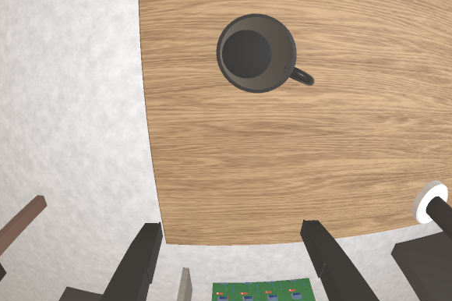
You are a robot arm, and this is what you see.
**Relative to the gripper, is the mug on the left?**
no

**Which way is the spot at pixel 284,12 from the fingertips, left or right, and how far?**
right by 7.9 centimetres

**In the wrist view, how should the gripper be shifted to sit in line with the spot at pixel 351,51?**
right by 17.3 centimetres / up by 9.9 centimetres

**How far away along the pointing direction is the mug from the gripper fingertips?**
~21.0 centimetres

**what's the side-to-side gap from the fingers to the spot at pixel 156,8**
left by 8.1 centimetres

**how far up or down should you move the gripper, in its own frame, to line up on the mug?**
up by 8.4 centimetres

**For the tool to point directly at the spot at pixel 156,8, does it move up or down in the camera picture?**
up

